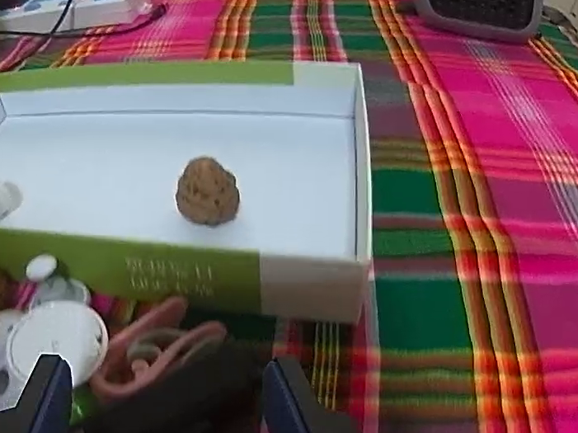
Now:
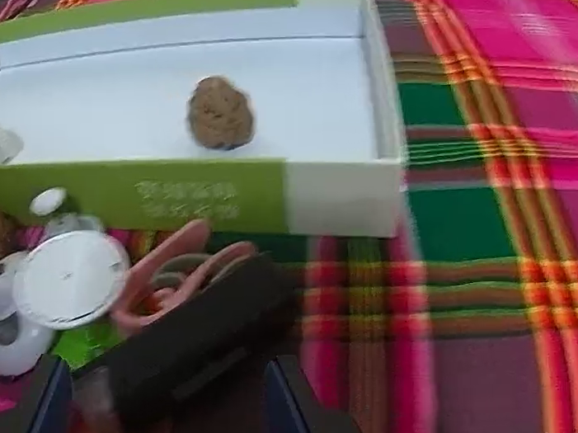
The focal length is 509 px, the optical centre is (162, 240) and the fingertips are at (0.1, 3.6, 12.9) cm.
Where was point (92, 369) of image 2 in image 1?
[71, 432]
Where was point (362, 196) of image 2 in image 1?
[330, 284]
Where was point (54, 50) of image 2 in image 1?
[59, 105]
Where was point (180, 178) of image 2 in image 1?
[163, 258]
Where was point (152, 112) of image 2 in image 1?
[145, 181]
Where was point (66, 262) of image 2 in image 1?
[53, 330]
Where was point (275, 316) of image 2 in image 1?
[238, 395]
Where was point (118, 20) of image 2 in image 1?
[120, 83]
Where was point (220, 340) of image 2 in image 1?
[185, 414]
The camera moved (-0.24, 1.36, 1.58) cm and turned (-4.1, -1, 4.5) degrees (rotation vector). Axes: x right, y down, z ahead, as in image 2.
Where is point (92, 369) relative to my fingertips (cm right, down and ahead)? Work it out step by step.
Same point in image 1: (71, 432)
Lens distortion: too large to triangulate
Depth by eye ≈ 12.8 cm
Right of the camera = (x - centre x) · depth / focal length = (92 - 162) · 12.8 / 509 = -1.8 cm
Down from the camera = (y - centre y) · depth / focal length = (369 - 240) · 12.8 / 509 = 3.2 cm
Offset = (right, down, depth) - fingertips = (-1.8, 3.2, 12.8) - (0.1, 3.6, 12.9) = (-1.9, -0.4, -0.1) cm
Is that point where the fingertips would close? yes
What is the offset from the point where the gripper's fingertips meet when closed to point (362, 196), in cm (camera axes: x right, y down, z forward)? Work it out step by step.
Same point in image 1: (330, 284)
Lens distortion: too large to triangulate
Depth by eye ≈ 15.2 cm
Right of the camera ≈ 6.3 cm
Down from the camera ≈ -1.4 cm
Offset = (right, down, depth) - fingertips = (6.3, -1.4, 15.2) - (0.1, 3.6, 12.9) = (6.2, -5.0, 2.3) cm
Is that point where the fingertips would close? no
